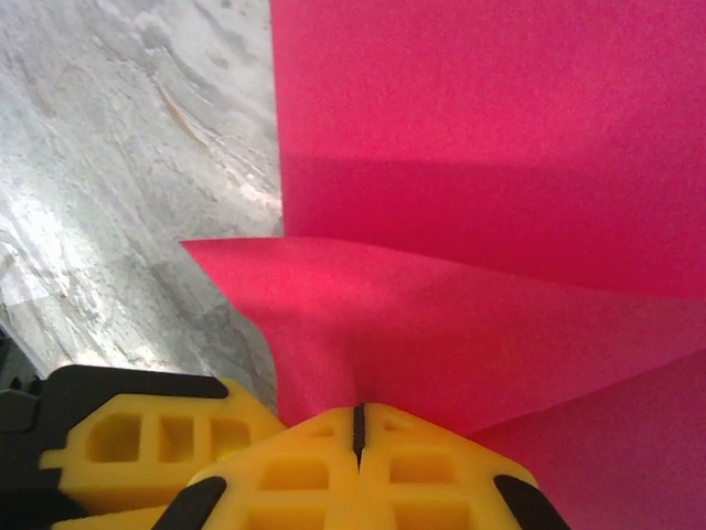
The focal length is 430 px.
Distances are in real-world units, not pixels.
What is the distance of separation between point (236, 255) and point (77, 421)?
0.159ft

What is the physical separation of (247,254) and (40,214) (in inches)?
6.35

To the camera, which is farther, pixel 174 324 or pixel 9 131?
pixel 9 131

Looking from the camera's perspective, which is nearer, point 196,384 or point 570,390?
point 570,390

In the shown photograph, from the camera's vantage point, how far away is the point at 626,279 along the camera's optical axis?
0.200 ft

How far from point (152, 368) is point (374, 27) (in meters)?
0.152

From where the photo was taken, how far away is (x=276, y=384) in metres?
0.122

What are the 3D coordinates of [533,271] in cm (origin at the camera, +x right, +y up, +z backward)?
(2.9, -0.1, -6.9)

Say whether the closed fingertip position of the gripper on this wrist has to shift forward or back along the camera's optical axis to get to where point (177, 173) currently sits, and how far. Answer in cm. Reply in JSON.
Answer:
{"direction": "forward", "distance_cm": 3.1}

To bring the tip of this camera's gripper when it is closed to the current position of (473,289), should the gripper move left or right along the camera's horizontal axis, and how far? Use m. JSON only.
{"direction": "right", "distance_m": 0.019}

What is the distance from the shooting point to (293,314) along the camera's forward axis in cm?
10.0

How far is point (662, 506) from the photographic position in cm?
6.6

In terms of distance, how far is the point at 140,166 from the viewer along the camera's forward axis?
0.136m

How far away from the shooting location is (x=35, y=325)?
263 mm

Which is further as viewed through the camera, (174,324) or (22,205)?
(22,205)

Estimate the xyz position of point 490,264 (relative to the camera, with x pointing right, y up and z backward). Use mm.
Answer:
(23, 0, -73)

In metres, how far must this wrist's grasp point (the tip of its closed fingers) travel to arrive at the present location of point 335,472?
0.029

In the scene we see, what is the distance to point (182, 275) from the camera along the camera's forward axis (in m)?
0.137

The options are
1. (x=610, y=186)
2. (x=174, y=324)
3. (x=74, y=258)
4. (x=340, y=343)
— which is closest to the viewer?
(x=610, y=186)

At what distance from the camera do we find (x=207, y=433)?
10.0 centimetres

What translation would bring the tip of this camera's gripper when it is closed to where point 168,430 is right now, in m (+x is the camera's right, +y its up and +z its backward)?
(-0.044, -0.003, -0.006)

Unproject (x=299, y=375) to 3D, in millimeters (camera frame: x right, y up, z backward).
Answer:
(-13, -27, -105)

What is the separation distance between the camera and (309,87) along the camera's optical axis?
86 millimetres

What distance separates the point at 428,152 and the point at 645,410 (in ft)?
0.172

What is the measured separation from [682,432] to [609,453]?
1.1 cm

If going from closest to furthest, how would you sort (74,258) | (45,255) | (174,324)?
(174,324)
(74,258)
(45,255)

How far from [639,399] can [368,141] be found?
0.201ft
